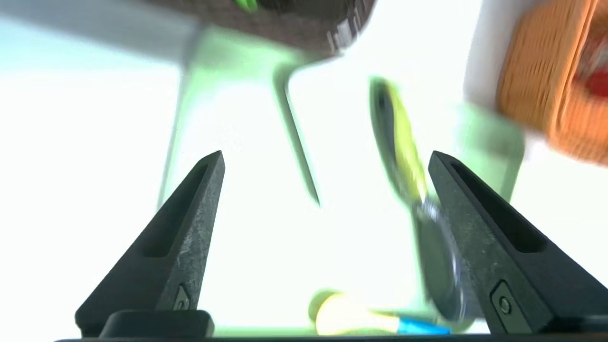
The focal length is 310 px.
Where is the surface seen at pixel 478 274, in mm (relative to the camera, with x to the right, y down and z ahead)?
(52, 31, 89)

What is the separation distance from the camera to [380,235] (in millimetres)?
327

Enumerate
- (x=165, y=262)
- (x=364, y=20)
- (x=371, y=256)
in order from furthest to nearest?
(x=371, y=256) > (x=364, y=20) > (x=165, y=262)

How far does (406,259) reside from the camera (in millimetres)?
344

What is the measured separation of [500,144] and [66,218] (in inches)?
17.37

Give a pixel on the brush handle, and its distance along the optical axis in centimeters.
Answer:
[399,143], 28.3 centimeters

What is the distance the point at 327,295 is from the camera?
31.5cm

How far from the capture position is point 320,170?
29.2 centimetres

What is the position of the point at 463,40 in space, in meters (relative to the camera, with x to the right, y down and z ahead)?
(0.175, -0.138, 0.327)

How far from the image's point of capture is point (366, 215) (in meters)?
0.317

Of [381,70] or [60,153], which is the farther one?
[381,70]

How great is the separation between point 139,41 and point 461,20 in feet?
1.029

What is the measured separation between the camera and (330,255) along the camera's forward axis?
1.017 feet

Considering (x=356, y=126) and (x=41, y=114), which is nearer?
(x=41, y=114)

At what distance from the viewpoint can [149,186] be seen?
24.7 cm

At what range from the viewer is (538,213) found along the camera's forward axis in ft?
1.332

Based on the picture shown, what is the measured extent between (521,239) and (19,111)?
29.4 cm

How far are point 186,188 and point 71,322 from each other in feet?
0.770
